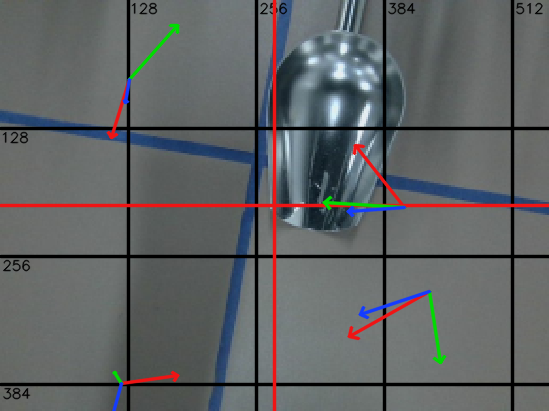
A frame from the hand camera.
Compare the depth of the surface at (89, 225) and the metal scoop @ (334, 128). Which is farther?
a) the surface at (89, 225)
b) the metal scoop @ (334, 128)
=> a
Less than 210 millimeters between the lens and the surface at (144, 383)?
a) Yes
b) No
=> b
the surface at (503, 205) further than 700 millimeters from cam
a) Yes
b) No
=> b
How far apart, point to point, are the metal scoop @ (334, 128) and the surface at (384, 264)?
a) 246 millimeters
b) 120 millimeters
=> b
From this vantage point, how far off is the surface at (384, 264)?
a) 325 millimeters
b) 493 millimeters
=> a
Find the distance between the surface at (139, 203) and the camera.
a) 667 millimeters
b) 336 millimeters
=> b
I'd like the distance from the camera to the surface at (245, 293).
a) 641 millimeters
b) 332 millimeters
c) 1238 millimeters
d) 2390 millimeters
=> b
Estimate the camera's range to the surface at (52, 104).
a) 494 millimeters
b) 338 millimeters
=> b
